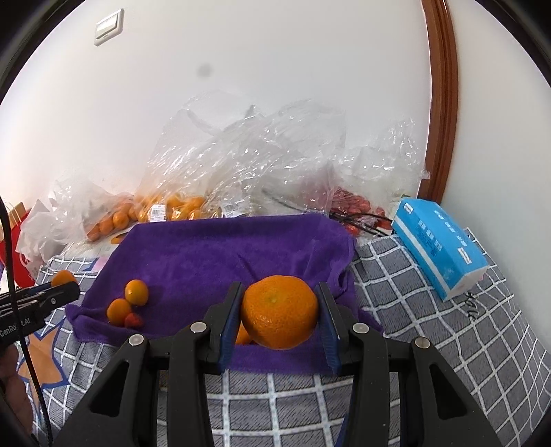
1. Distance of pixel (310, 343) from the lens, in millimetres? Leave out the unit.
159
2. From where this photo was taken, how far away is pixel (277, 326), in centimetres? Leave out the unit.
9
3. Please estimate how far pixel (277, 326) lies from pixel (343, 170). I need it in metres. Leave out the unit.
0.38
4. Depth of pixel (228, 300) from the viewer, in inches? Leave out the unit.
4
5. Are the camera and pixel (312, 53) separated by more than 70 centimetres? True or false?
false
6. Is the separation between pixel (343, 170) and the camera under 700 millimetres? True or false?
true
